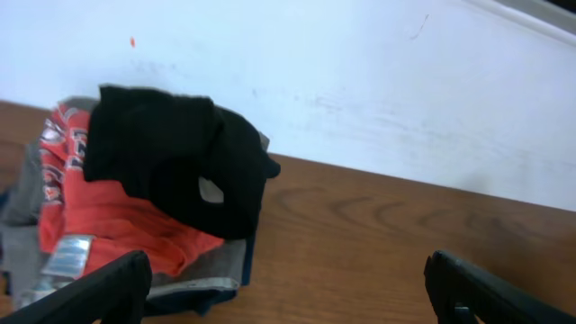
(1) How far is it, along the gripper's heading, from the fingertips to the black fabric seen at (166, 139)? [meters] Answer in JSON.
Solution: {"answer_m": 0.172}
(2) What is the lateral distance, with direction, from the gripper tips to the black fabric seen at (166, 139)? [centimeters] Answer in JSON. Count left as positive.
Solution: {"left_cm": 11.0}
